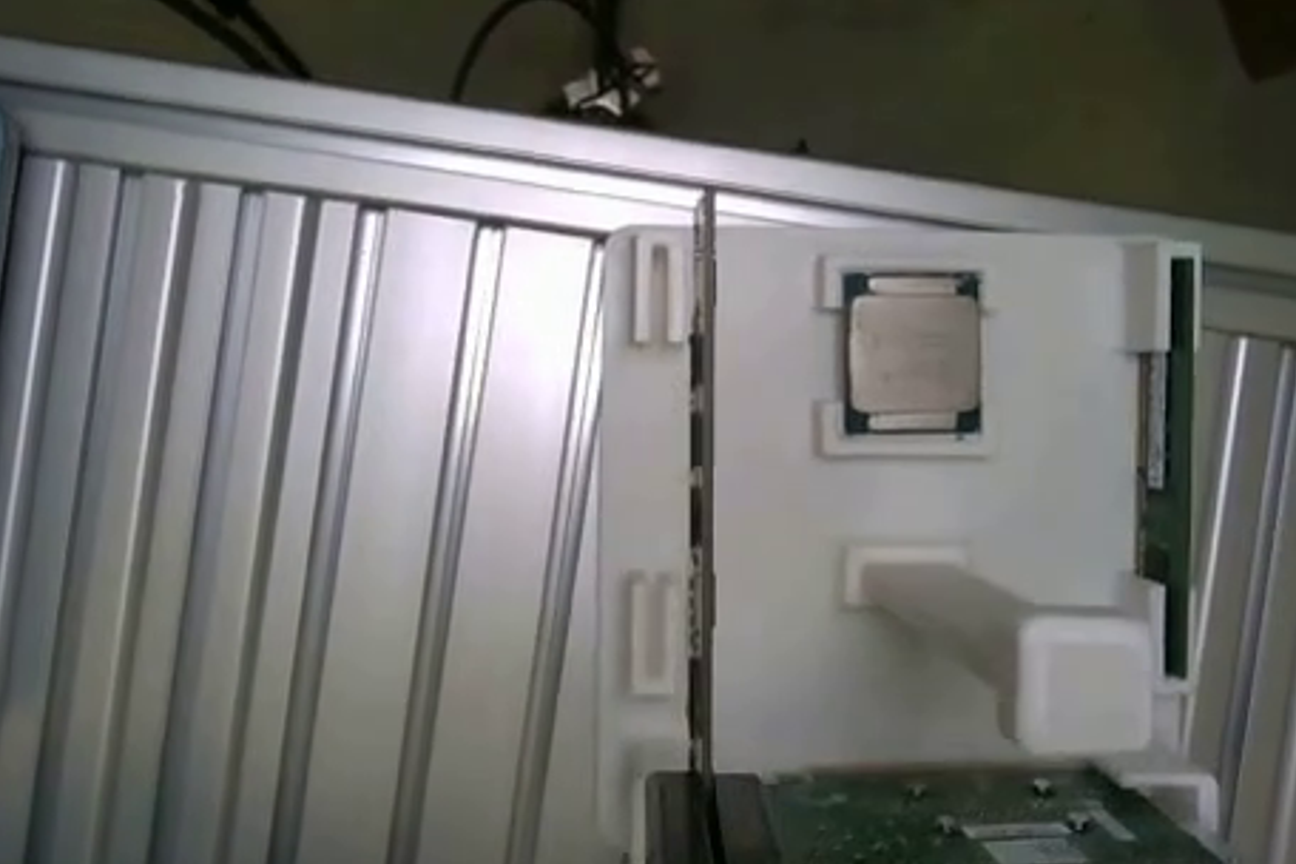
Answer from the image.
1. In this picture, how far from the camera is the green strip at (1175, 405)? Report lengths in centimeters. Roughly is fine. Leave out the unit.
36
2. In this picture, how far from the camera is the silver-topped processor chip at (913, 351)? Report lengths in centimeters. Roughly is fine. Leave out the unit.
36
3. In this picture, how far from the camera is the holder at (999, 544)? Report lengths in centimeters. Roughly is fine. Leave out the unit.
37
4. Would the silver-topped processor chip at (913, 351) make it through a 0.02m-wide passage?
no
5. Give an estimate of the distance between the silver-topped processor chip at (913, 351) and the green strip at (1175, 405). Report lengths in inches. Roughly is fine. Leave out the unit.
3
